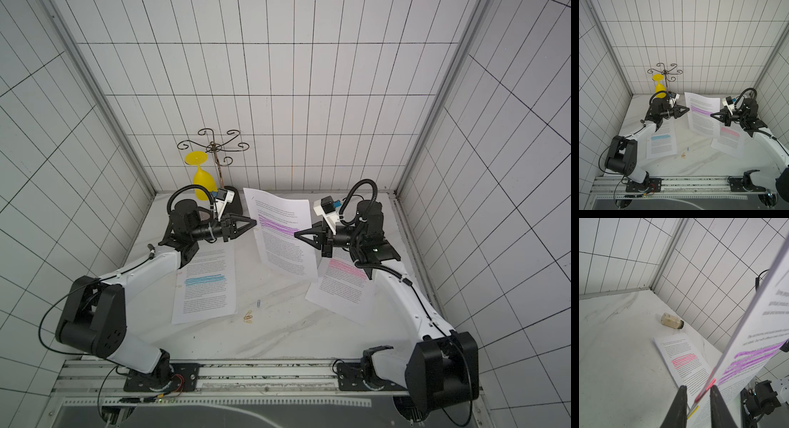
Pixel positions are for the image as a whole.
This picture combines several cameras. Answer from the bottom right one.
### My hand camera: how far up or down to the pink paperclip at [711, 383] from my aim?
up by 0.8 centimetres

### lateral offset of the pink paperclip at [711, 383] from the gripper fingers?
right by 1.2 centimetres

